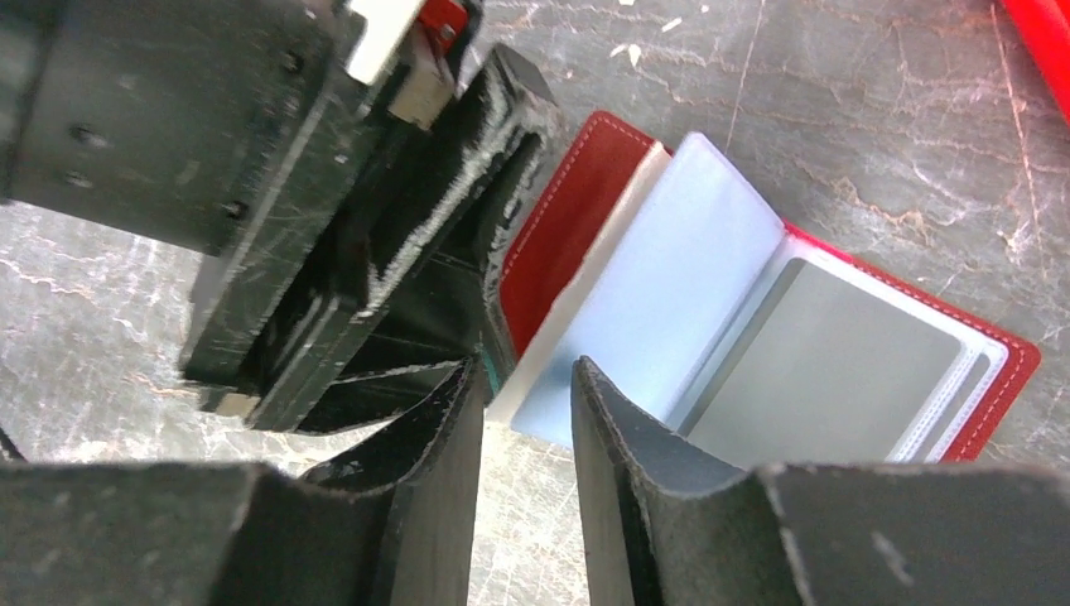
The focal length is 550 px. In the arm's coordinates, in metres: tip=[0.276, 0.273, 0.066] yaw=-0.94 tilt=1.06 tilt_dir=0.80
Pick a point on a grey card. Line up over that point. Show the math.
Grey card: pixel (837, 362)
Spot straight below the gripper: (533, 366)
Gap right in the picture ≈ 0.088 m
Gap up in the picture ≈ 0.002 m
Picture right, in the arm's axes = (cos(yaw), sin(yaw)) = (cos(-0.94), sin(-0.94)) = (0.590, -0.808)
Picture up, in the arm's axes = (-sin(yaw), cos(yaw)) = (0.808, 0.590)
Move = gap right · picture right + gap up · picture up = 0.088 · (0.590, -0.808) + 0.002 · (0.808, 0.590) = (0.054, -0.070) m
Target = tip + move = (0.276, 0.273) + (0.054, -0.070) = (0.330, 0.203) m
Distance to move = √(0.054² + (-0.070)²) = 0.088 m
Lined up before the move (within 0.02 m)? 0.088 ≥ 0.02, so no
